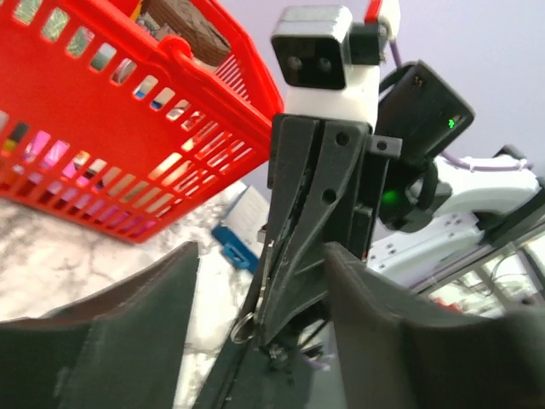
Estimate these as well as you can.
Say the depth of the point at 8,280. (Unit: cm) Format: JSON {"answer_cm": 28.9}
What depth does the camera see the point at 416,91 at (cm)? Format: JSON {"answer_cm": 23.9}
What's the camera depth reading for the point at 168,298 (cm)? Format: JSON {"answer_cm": 10.8}
